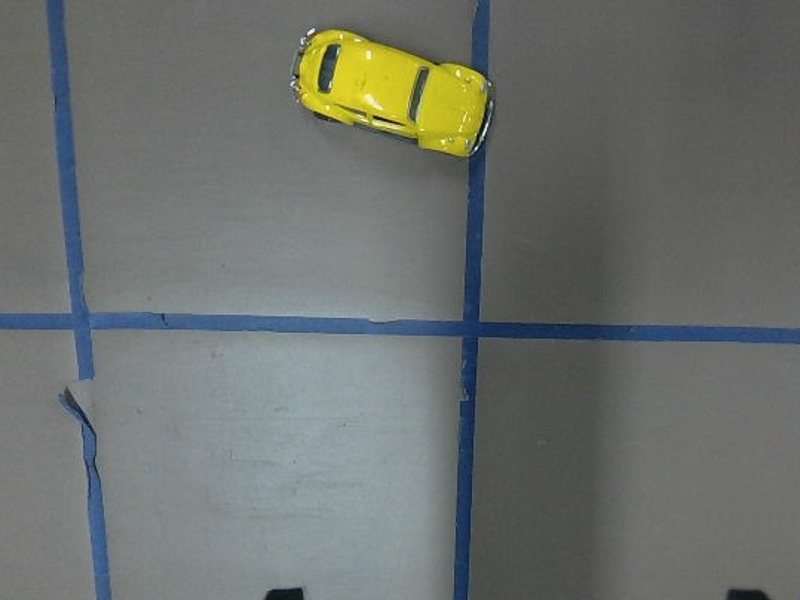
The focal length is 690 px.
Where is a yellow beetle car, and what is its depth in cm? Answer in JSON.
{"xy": [352, 80], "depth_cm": 38.0}
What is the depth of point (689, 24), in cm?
39.9
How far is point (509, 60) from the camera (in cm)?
40.3
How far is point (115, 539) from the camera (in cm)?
45.9
